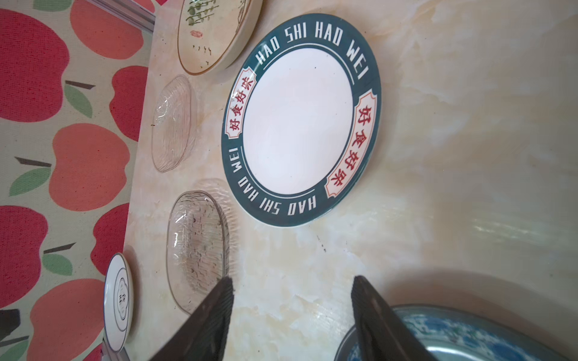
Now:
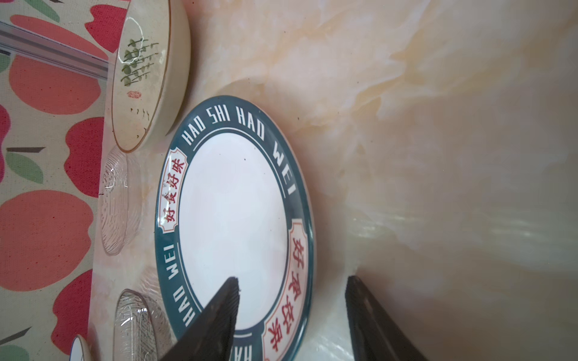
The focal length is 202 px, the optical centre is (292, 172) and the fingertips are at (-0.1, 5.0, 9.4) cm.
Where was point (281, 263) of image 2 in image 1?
[345, 132]
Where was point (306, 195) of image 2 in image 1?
[379, 73]
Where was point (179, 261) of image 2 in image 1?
[242, 159]
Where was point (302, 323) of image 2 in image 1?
[366, 158]
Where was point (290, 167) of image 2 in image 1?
[365, 55]
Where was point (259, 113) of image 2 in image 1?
[340, 21]
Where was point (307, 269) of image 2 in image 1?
[373, 123]
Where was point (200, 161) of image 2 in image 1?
[270, 77]
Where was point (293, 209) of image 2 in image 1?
[361, 88]
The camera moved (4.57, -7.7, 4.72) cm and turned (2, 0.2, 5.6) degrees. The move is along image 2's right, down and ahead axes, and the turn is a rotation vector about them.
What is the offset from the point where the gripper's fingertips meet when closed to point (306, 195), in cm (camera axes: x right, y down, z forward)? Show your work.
Same point in image 1: (379, 73)
Lens distortion: small
Corrected for the turn = (379, 73) rotated by (-2, -0.2, -5.6) degrees = (367, 74)
Shift in y = 74 - 195 = -121 px
Pixels from centre = 74 - 172 = -98 px
Depth = (focal length * move down - pixels from centre * move ahead) / shift = (202 * (-7.7) - (-98) * 4.72) / (-121) = (-1555.4 - (-462.56)) / (-121) = -1092.84 / (-121) = 9.0 cm
Right of the camera = (x - centre x) * depth / focal length = (306 - 292) * 9.0 / 202 = 0.6 cm
Down from the camera = (y - centre y) * depth / focal length = (195 - 172) * 9.0 / 202 = 1.0 cm
From the fingertips = (right, down, depth) - fingertips = (0.6, 1.0, 9.0) - (-0.1, 5.0, 9.4) = (0.7, -4.0, -0.4) cm
Is that point where the fingertips would close? no
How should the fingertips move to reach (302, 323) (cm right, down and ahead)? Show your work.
Same point in image 1: (366, 158)
Lens distortion: small
Corrected for the turn = (366, 158) rotated by (-2, -0.2, -5.6) degrees = (364, 158)
Shift in y = 158 - 323 = -165 px
Pixels from centre = 158 - 172 = -14 px
Depth = (focal length * move down - pixels from centre * move ahead) / shift = (202 * (-7.7) - (-14) * 4.72) / (-165) = (-1555.4 - (-66.08)) / (-165) = -1489.32 / (-165) = 9.0 cm
Right of the camera ≈ 0.5 cm
Down from the camera ≈ 6.3 cm
From the fingertips = (right, down, depth) - fingertips = (0.5, 6.3, 9.0) - (-0.1, 5.0, 9.4) = (0.6, 1.3, -0.4) cm
Is that point where the fingertips would close? yes
